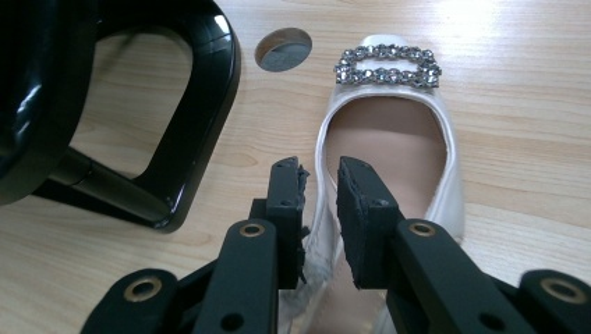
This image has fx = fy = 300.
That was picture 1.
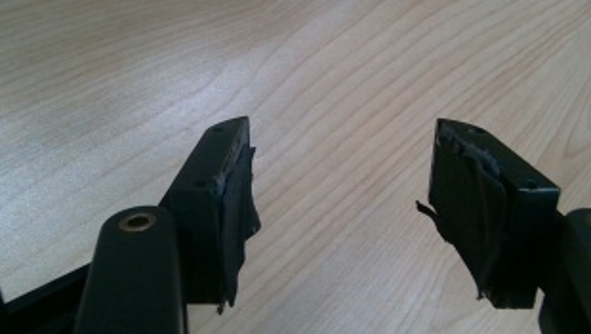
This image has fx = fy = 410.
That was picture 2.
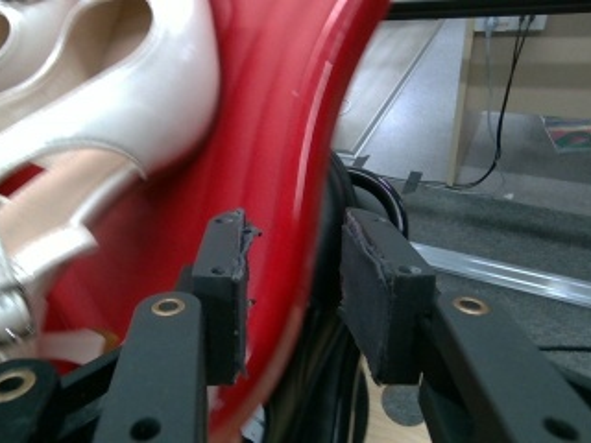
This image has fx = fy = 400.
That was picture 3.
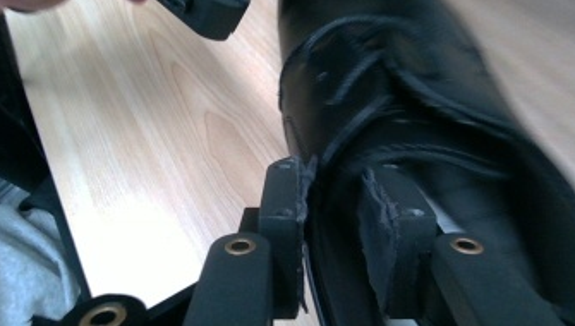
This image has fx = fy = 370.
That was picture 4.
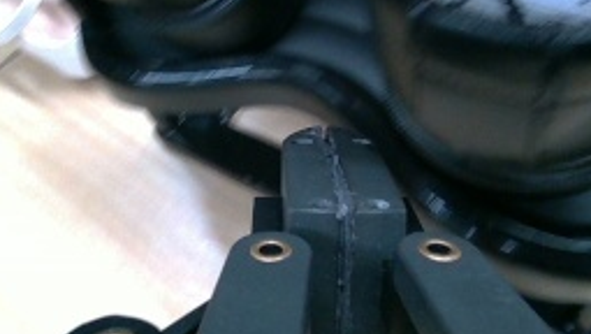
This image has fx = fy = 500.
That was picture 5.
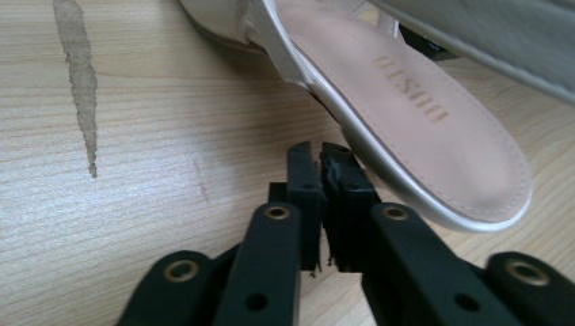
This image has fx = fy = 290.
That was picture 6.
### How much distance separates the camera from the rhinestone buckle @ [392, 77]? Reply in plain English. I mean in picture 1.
162 mm or so.

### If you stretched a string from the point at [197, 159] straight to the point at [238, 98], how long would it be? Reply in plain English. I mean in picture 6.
That's roughly 34 mm.

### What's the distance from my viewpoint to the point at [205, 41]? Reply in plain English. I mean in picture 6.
Looks like 133 mm.

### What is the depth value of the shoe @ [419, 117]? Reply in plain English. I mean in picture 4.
I'd say 93 mm.

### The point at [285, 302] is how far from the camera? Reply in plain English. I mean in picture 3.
About 133 mm.

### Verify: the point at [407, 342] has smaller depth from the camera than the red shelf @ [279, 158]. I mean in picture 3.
Yes

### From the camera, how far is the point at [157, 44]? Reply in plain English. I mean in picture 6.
It's roughly 124 mm from the lens.

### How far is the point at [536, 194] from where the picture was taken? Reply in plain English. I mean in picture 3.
Close to 1532 mm.

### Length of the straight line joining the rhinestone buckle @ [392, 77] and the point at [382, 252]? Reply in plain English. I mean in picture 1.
That's roughly 114 mm.

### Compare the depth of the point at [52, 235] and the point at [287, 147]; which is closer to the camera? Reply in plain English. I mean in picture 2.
That would be the point at [52, 235].

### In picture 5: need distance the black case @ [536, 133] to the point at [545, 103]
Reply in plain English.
roughly 13 mm

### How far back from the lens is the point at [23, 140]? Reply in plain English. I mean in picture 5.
Around 363 mm.

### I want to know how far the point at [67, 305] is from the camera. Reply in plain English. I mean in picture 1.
Somewhere near 199 mm.

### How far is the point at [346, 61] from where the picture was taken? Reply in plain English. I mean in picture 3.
161 mm from the camera.

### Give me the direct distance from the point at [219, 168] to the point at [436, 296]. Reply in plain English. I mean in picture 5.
Just about 245 mm.

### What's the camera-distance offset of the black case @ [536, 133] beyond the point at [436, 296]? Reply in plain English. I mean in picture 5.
55 mm behind.

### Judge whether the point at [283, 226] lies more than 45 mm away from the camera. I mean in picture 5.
Yes

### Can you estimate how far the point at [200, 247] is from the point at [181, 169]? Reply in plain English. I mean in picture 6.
Looks like 30 mm.

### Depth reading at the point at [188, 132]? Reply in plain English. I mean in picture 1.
It's about 222 mm away.

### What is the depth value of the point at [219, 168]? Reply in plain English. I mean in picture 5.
Roughly 302 mm.

